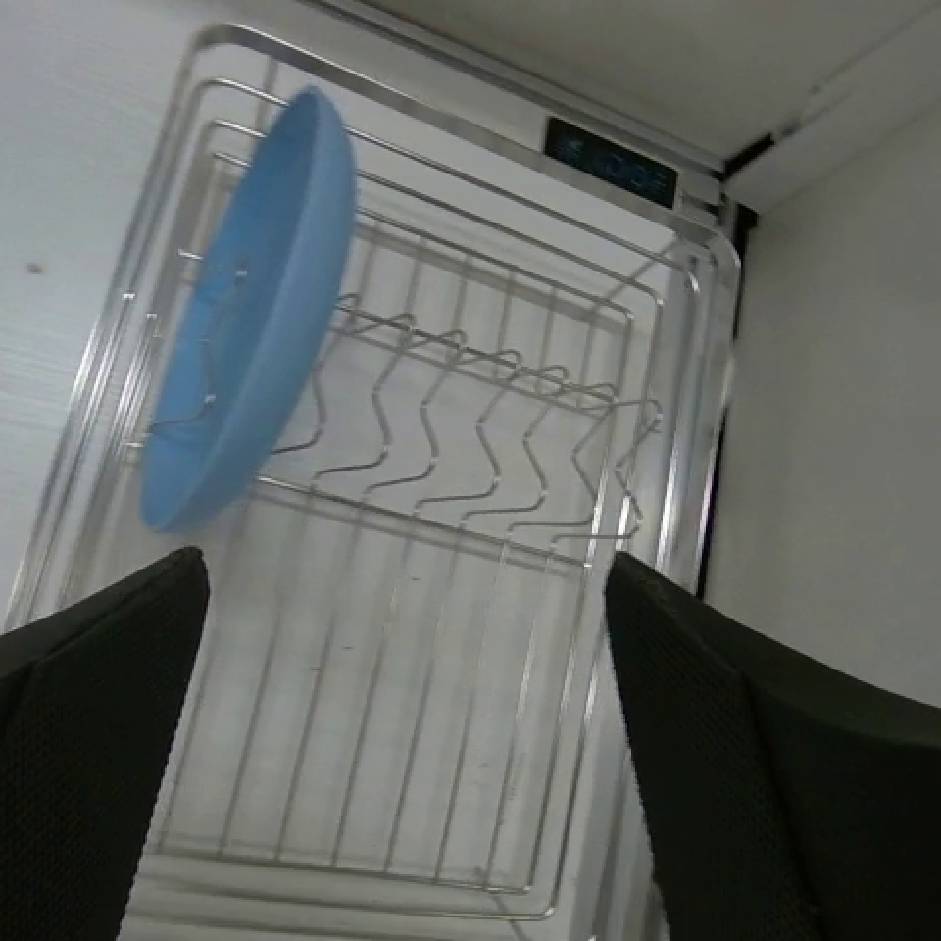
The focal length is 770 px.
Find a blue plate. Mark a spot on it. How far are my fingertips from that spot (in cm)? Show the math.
Where the fingertips would meet: at (403, 568), depth ≈ 14.9 cm
Blue plate: at (249, 289), depth ≈ 34.7 cm
Forward = object depth - fingertip depth = 34.7 - 14.9 = 19.8 cm
Right of the fingertips ≈ -7.8 cm
Down from the fingertips ≈ -10.4 cm
Total distance = sqrt(forward^2 + right^2 + down^2) = sqrt(19.8^2 + (-7.8)^2 + (-10.4)^2) = 23.7 cm
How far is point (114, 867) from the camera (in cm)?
10.4
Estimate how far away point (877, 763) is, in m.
0.056
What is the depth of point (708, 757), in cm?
9.0
